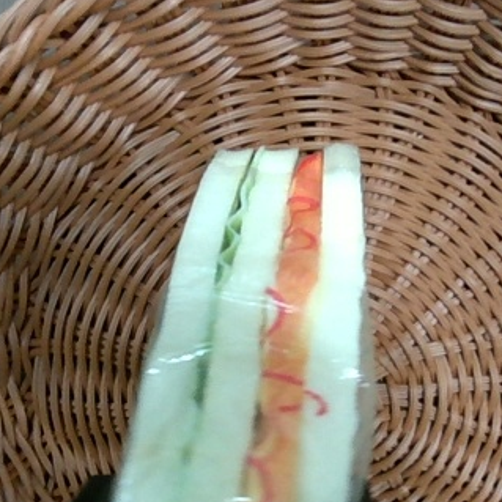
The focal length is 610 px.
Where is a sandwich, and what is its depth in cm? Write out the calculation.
Position in the image: (249, 425)
Endpoints: (137, 402), (370, 428)
Size in pixels = √((370 − 137)² + (428 − 402)²) = 234 px
Real size ≈ 5.6 cm
Distance = focal length × real size ÷ size in pixels = 610 × 5.6 ÷ 234 = 14.6 cm
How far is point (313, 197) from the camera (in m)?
0.177
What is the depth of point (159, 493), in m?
0.131
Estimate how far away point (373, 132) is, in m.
0.206
